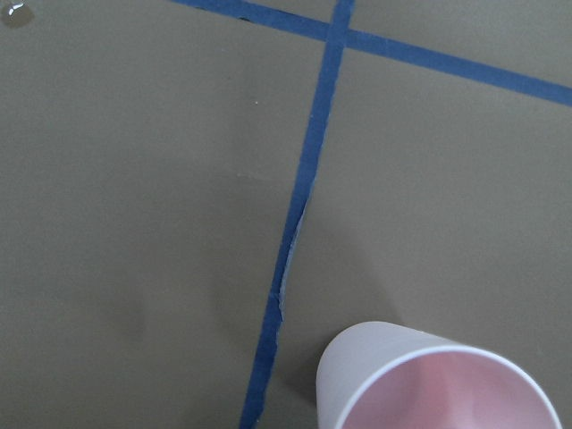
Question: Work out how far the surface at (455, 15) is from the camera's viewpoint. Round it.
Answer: 22 cm

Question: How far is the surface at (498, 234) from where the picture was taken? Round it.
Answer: 22 cm

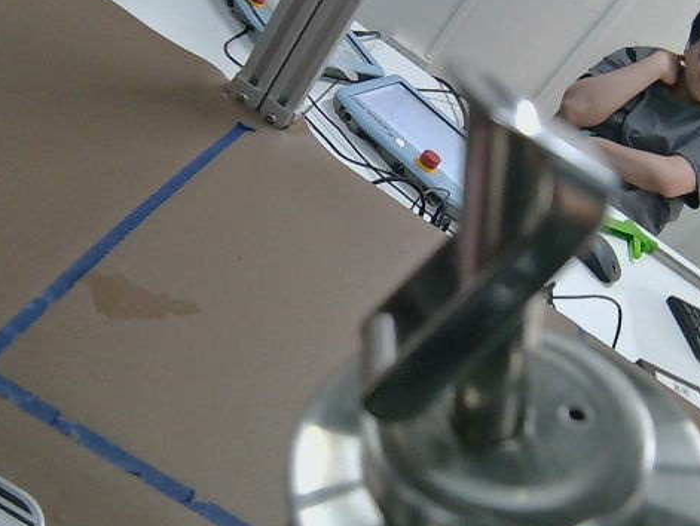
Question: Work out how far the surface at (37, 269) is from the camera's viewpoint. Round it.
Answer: 42 cm

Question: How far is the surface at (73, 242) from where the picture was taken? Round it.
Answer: 45 cm

